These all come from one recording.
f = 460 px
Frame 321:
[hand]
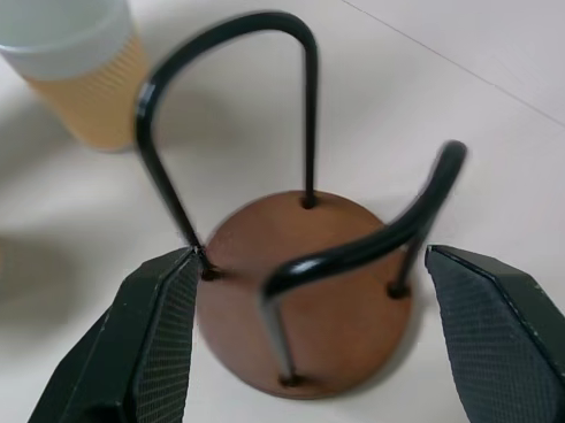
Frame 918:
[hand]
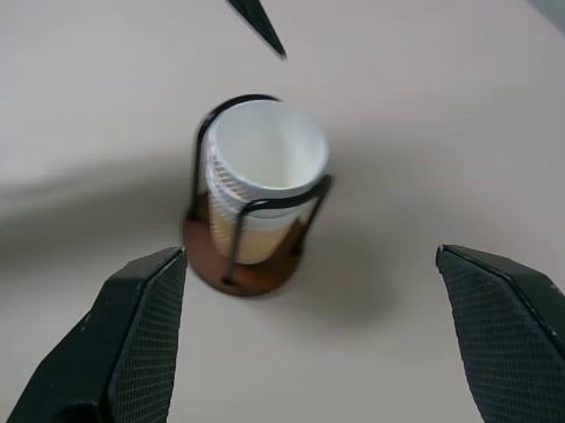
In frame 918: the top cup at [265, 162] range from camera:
11.4 inches
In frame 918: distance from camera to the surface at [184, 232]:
15.2 inches
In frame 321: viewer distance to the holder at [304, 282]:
4.1 inches
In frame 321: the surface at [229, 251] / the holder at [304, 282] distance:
5.4 inches
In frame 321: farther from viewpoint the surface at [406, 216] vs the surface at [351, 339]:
the surface at [351, 339]
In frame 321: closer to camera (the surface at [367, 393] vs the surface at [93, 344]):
the surface at [93, 344]
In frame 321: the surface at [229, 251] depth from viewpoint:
9.3 inches
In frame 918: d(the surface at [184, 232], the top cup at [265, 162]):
5.1 inches
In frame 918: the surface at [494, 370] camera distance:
3.2 inches
